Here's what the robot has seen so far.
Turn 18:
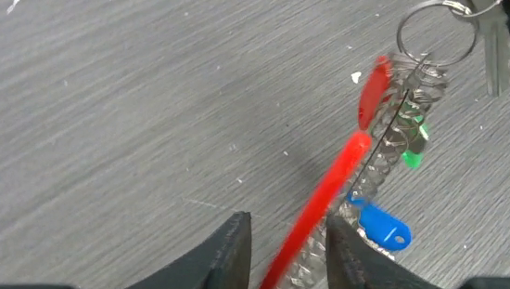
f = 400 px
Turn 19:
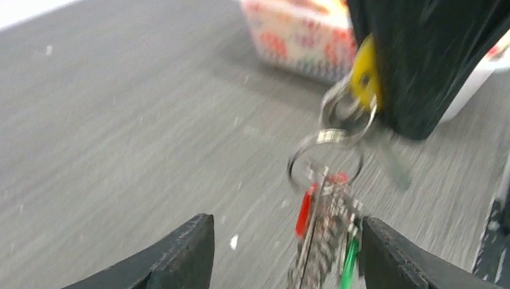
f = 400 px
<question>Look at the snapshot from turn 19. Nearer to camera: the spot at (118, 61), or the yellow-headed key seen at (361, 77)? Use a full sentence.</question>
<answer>The spot at (118, 61) and the yellow-headed key seen at (361, 77) differ in depth, and the closer of them is the yellow-headed key seen at (361, 77).</answer>
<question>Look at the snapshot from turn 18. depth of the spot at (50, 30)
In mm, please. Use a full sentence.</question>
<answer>From the lens, the spot at (50, 30) is about 289 millimetres away.</answer>
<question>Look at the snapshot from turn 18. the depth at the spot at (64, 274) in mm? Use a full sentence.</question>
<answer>Looking through the camera, the spot at (64, 274) is about 211 millimetres away.</answer>
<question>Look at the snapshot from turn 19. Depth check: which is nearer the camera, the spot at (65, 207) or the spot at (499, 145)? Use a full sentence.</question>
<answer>In the comparison between the spot at (65, 207) and the spot at (499, 145), the closer to the camera is the spot at (65, 207).</answer>
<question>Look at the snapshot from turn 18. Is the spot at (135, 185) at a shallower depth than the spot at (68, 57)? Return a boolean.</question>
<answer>true</answer>
